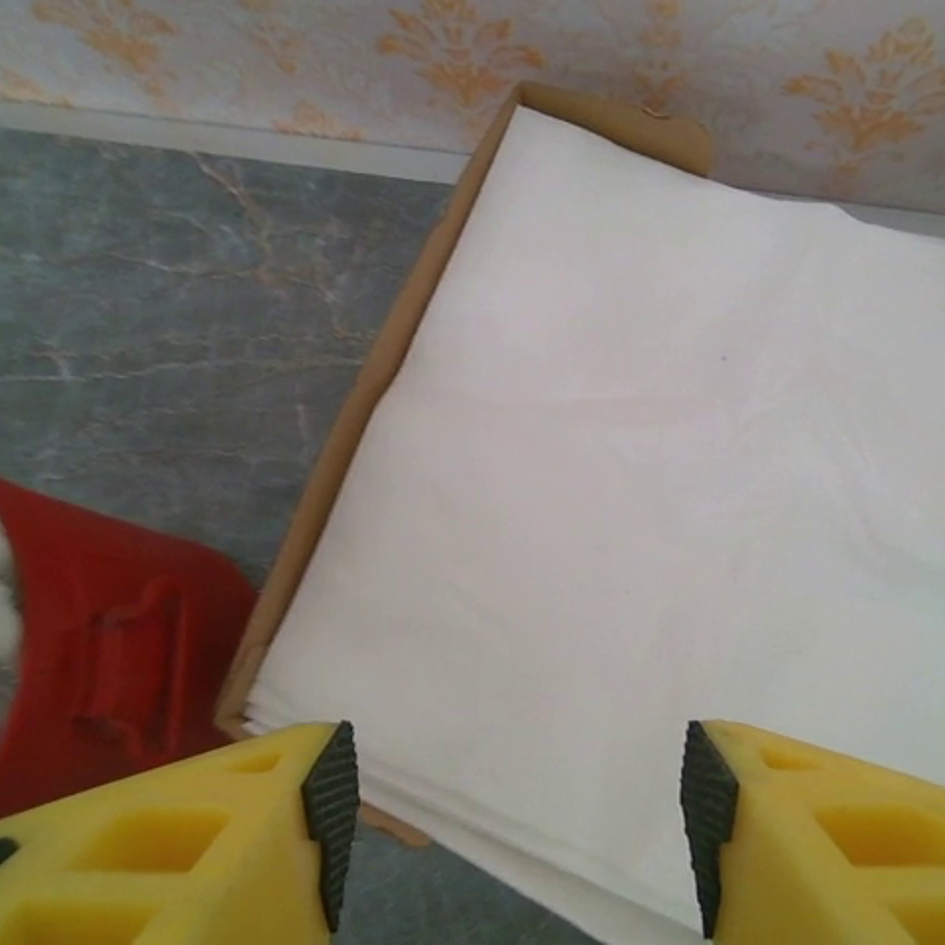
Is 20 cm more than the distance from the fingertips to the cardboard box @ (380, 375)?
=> yes
